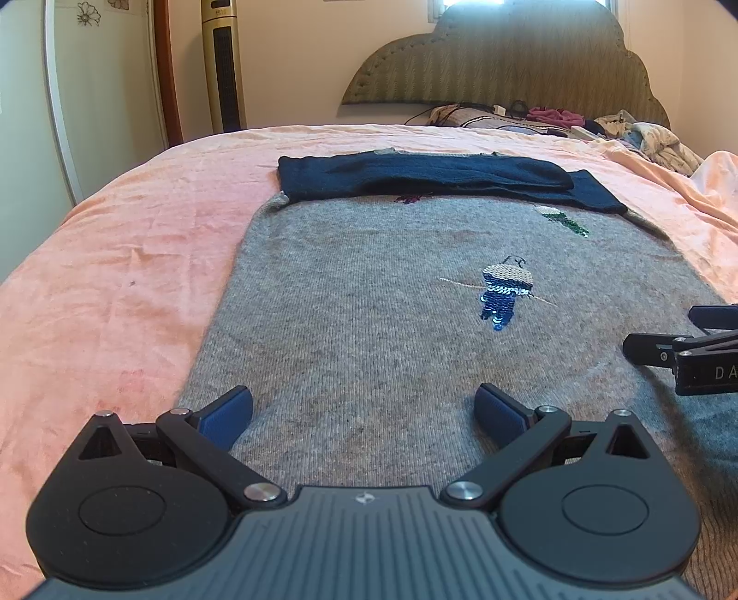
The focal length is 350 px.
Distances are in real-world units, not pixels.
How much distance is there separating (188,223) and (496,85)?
4.767 ft

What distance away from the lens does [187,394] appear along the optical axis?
0.450 ft

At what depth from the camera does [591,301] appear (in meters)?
0.19

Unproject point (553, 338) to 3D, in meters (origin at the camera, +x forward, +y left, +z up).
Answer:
(0.165, -0.102, -0.016)

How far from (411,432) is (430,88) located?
1437 millimetres

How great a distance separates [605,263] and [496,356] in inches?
6.22

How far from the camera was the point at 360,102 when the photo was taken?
1214mm

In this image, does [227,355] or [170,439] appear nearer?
[170,439]

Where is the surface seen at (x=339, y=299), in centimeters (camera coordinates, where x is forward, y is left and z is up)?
(19.2, 1.4, 0.5)

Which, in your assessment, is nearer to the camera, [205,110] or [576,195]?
[576,195]

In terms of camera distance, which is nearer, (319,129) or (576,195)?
(576,195)

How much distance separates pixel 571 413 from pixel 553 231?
7.56 inches

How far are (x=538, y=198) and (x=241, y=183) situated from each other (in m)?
0.33

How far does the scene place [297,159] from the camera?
15.50 inches

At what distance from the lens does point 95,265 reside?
0.23m

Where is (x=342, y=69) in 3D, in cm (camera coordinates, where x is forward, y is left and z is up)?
(111.8, 8.5, 93.0)

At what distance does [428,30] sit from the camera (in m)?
1.05

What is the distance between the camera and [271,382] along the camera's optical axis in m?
0.15

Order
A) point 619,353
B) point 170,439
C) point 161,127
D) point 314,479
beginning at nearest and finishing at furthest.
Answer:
point 170,439 < point 314,479 < point 619,353 < point 161,127

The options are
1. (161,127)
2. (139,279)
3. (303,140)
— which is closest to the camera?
(139,279)

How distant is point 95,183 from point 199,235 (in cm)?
78.3

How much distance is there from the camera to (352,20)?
99.4 cm

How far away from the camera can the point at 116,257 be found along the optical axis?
0.782 ft
